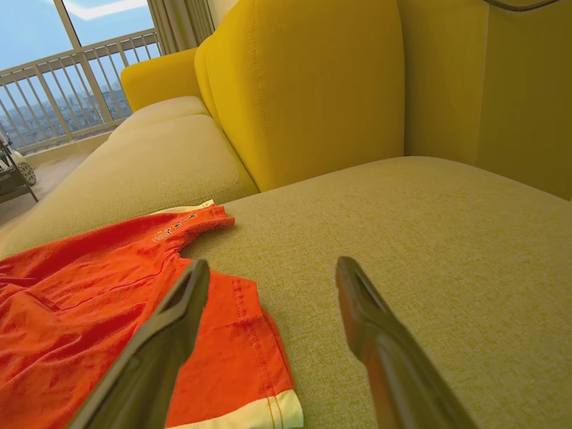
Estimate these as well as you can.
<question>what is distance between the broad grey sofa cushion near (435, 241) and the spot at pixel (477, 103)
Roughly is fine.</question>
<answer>About 26 centimeters, straight-line.</answer>
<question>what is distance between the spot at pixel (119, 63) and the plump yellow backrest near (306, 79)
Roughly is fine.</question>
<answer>About 296 centimeters, straight-line.</answer>
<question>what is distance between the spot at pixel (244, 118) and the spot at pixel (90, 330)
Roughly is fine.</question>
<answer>About 44 centimeters, straight-line.</answer>
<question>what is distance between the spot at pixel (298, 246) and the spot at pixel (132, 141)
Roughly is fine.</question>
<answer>About 104 centimeters, straight-line.</answer>
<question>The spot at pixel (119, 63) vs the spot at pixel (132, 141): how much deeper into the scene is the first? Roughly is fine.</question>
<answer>Roughly 163 centimeters.</answer>
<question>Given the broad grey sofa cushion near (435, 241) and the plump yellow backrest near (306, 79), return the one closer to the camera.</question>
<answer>Going with the broad grey sofa cushion.</answer>
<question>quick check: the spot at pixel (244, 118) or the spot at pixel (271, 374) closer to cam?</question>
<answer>Looks like the spot at pixel (271, 374).</answer>
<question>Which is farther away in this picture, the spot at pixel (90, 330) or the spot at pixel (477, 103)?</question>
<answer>Probably the spot at pixel (477, 103).</answer>
